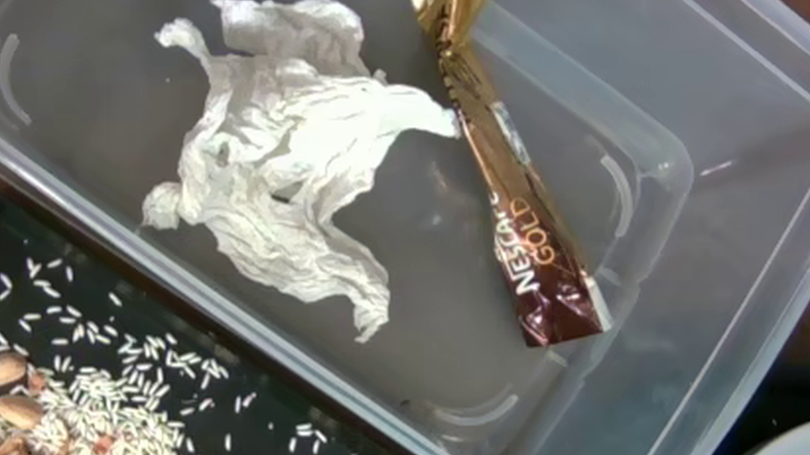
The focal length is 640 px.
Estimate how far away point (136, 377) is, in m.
0.274
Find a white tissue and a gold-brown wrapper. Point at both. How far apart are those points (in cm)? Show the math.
White tissue: pixel (304, 121), depth ≈ 24.2 cm
Gold-brown wrapper: pixel (562, 314), depth ≈ 27.1 cm
Offset across the image ≈ 13.0 cm
Depth offset = 27.1 - 24.2 = 2.9 cm
Total distance = sqrt(offset across the image^2 + depth offset^2) = sqrt(13.0^2 + 2.9^2) = 13.3 cm
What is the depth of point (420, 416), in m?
0.285
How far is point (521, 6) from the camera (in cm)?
28.7
